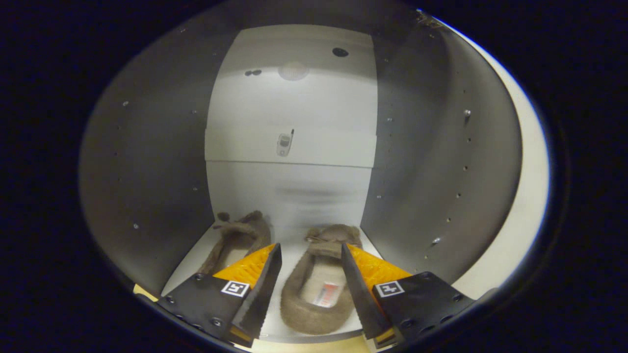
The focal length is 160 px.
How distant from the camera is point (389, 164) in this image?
0.807 ft

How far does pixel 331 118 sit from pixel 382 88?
0.13 metres

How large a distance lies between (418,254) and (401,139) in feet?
0.61

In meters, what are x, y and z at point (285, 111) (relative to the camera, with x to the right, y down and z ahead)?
(-0.061, -0.151, 0.266)

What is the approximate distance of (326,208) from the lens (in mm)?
329

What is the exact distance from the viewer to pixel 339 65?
0.25 meters

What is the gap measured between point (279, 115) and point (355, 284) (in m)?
0.30

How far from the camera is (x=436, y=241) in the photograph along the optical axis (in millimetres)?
128

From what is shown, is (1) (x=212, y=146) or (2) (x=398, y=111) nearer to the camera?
(2) (x=398, y=111)

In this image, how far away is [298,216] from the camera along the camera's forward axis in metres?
0.33

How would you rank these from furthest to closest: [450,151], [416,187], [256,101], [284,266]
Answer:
1. [256,101]
2. [284,266]
3. [416,187]
4. [450,151]

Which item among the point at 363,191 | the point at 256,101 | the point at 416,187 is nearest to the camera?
the point at 416,187

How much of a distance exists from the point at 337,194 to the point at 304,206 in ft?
0.24

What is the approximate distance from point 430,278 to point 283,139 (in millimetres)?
300

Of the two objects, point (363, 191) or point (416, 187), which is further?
point (363, 191)

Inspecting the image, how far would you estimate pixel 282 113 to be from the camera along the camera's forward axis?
0.27m

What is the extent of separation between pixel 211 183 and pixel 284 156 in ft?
0.57

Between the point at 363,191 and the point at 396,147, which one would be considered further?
the point at 363,191

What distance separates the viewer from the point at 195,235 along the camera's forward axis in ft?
0.72

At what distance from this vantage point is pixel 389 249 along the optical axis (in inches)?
8.56

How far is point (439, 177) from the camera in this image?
0.449 ft

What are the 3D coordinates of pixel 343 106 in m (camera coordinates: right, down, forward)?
(0.048, -0.167, 0.273)

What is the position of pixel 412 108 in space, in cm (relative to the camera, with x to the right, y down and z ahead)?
(13.1, -11.8, 17.2)
